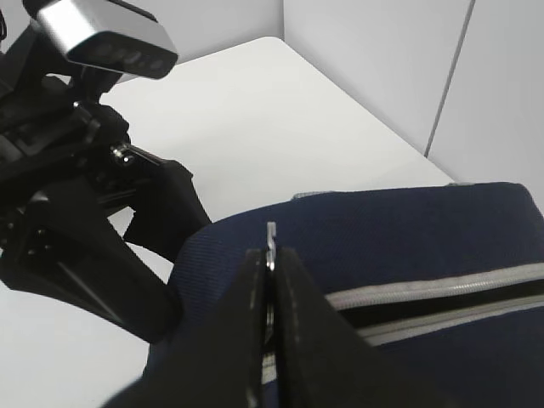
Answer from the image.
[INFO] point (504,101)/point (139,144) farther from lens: point (139,144)
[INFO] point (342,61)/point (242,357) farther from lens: point (342,61)
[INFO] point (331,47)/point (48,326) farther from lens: point (331,47)
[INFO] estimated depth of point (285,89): 67cm
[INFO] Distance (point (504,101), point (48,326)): 50cm
